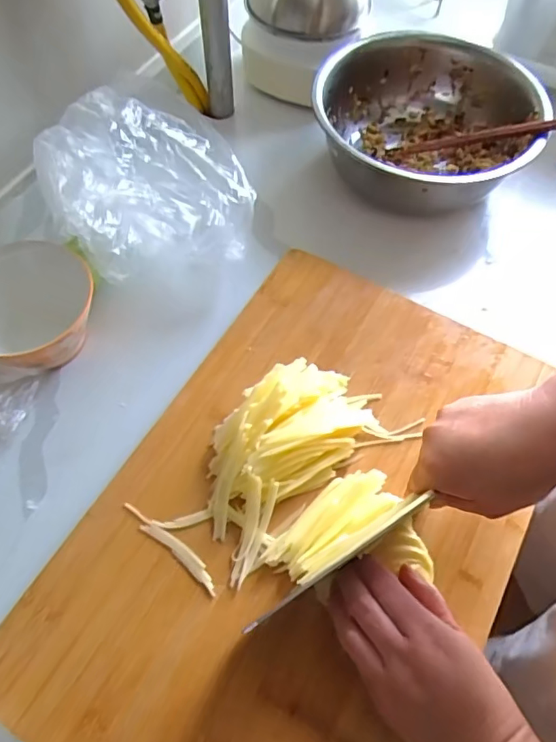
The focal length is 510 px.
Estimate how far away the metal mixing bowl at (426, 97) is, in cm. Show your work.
Edge pixels: (312, 110), (552, 110)
Physical span ≈ 29.1 cm
Apparent span = 552 − 312 = 240 px
Depth = focal length × physical span / apparent span = 510 × 29.1 / 240 = 61.8 cm
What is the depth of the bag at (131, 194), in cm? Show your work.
Edge pixels: (40, 191), (255, 191)
Physical span ≈ 21.8 cm
Apparent span = 255 − 40 = 215 px
Depth = focal length × physical span / apparent span = 510 × 21.8 / 215 = 51.7 cm
